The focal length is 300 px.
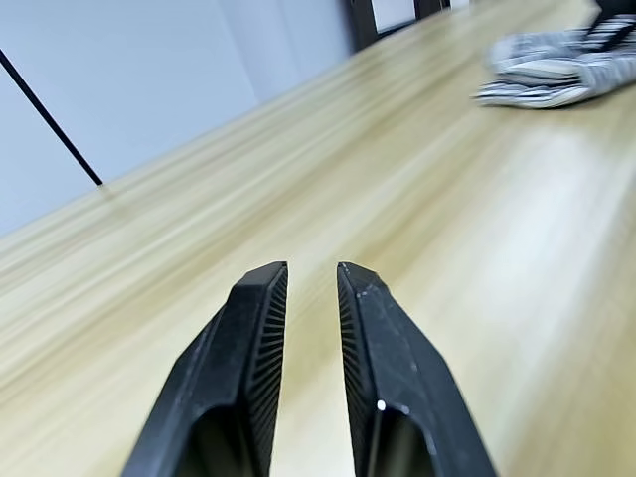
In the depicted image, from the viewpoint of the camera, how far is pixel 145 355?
0.707ft

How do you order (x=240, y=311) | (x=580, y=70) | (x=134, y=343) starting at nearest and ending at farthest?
1. (x=240, y=311)
2. (x=134, y=343)
3. (x=580, y=70)

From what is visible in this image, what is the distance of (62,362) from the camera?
237 mm

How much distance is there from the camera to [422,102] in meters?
0.47

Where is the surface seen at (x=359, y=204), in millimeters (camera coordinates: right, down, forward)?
(38, -49, 291)

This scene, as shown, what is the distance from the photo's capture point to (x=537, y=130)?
0.958 feet

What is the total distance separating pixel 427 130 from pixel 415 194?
154mm

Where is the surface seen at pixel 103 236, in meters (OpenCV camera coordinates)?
(-0.316, -0.028, 0.441)

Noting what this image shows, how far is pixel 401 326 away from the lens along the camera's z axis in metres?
0.06

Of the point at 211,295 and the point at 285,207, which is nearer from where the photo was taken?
the point at 211,295

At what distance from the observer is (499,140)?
0.30 m

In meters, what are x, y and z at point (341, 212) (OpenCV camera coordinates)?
(0.021, -0.041, 0.289)

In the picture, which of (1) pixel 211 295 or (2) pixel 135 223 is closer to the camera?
(1) pixel 211 295

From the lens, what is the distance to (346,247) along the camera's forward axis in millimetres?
242

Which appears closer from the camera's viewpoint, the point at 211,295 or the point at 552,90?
the point at 211,295

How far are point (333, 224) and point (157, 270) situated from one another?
187 mm

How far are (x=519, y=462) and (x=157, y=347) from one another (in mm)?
220

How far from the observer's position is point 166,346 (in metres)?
0.22

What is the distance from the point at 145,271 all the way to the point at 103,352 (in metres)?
0.10

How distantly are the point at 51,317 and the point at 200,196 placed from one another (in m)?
0.23

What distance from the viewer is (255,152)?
0.55 meters

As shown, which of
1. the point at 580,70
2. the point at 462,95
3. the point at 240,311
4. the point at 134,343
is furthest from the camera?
the point at 462,95

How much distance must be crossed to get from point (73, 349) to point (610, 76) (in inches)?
22.01
